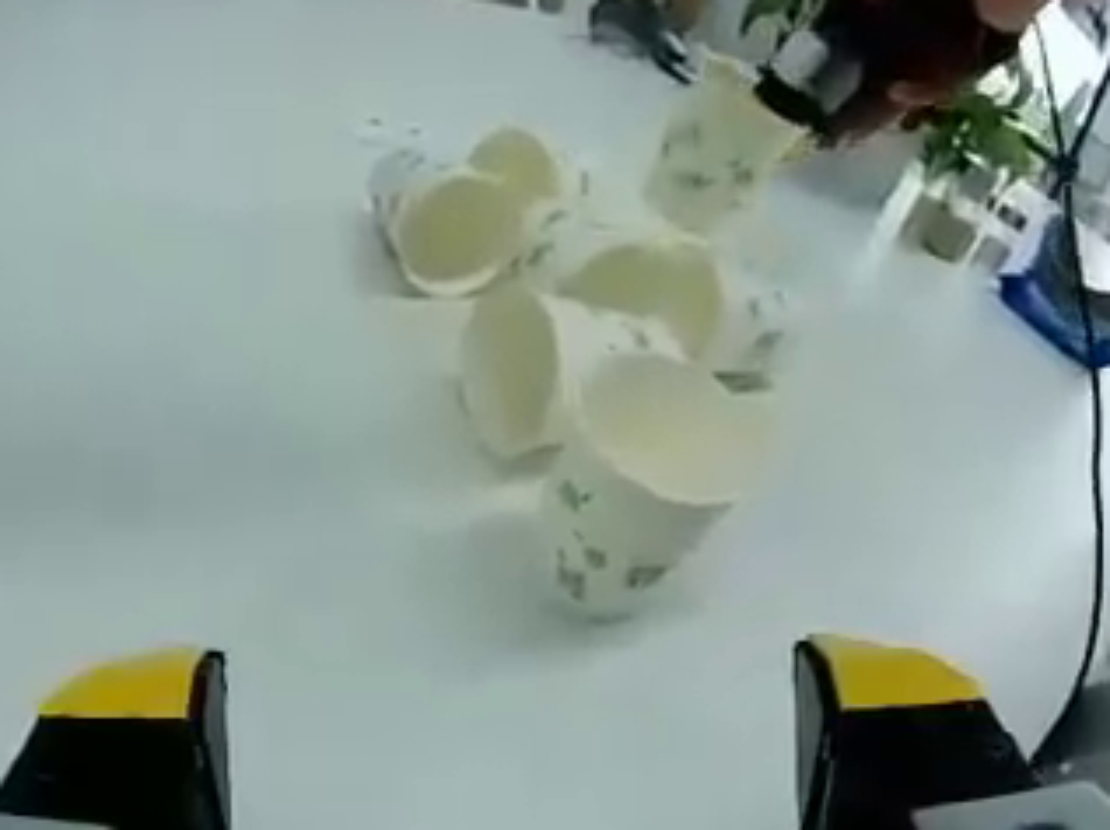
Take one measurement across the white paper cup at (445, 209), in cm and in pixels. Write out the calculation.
True size ≈ 7.0 cm
Endpoints: (419, 288), (460, 165)
Apparent size = sqrt((460 - 419)^2 + (288 - 165)^2) = 130 px
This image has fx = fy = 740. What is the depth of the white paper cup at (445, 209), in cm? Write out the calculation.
Distance = focal length * true size / apparent size = 740 * 7.0 / 130 = 39.8 cm
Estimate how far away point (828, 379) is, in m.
0.465
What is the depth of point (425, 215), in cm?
39.1
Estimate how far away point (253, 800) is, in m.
0.175
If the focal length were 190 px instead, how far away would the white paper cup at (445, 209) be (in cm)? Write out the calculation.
Distance = focal length * true size / apparent size = 190 * 7.0 / 130 = 10.2 cm
